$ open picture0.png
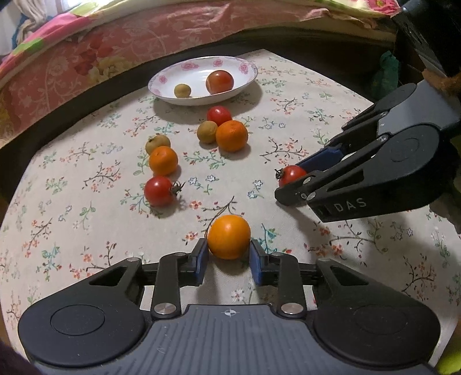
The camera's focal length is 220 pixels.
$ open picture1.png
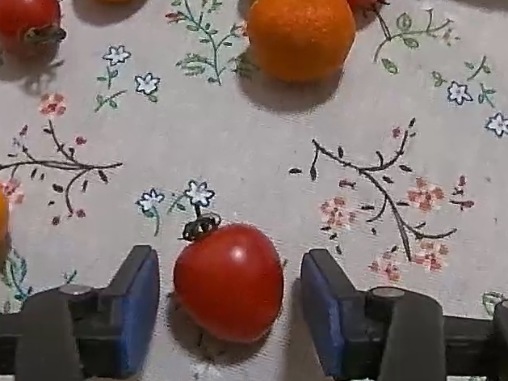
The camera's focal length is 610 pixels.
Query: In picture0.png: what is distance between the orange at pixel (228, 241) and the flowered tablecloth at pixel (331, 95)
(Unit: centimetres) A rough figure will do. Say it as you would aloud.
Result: Thirty-one centimetres.
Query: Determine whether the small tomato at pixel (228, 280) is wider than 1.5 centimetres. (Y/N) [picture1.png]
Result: Y.
